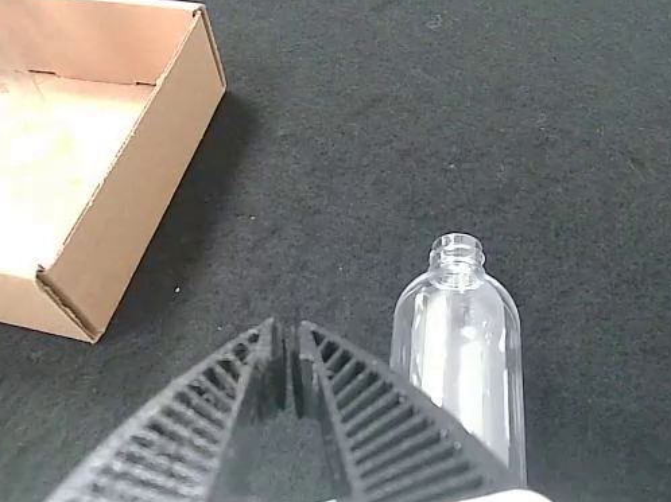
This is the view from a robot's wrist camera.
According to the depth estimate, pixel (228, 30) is 344 mm from the camera.
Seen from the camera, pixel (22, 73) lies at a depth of 311 mm.
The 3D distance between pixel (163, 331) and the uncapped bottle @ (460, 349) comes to 124 mm.
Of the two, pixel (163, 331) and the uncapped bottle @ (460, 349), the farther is pixel (163, 331).
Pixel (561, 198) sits 259 mm from the camera.
